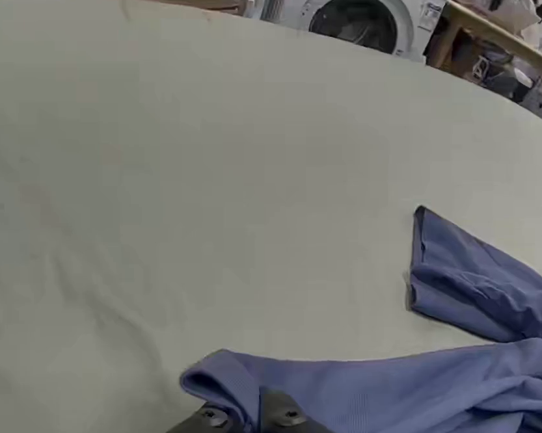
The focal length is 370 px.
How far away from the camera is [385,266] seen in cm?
28.5

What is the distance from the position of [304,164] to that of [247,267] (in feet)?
0.480

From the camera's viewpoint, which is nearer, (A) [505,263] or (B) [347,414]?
(B) [347,414]

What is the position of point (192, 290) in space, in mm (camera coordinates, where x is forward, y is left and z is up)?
(221, 48, -46)

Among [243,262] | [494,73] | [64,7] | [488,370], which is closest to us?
[488,370]

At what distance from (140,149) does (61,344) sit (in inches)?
7.35

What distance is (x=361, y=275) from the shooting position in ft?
0.890

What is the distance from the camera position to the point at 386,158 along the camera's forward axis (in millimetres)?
416

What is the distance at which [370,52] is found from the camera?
2.644 feet

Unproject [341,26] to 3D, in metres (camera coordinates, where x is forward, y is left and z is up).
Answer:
(1.259, -0.272, 0.706)

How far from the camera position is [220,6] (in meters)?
1.303

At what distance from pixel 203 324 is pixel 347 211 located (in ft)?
0.559

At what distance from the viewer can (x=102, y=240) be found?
228 mm

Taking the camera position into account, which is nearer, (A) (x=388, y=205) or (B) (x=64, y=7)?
(A) (x=388, y=205)

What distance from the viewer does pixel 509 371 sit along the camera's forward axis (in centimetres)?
18.6

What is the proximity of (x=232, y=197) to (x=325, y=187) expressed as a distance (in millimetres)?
93

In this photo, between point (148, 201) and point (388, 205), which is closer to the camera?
point (148, 201)

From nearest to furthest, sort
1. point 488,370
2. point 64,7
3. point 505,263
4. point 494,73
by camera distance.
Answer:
1. point 488,370
2. point 505,263
3. point 64,7
4. point 494,73

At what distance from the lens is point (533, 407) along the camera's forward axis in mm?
166

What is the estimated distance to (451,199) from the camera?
1.294ft

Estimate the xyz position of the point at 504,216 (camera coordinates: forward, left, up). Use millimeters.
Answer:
(407, -292, 2)

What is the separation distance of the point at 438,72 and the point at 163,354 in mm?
962

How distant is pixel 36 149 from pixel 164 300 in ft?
0.598
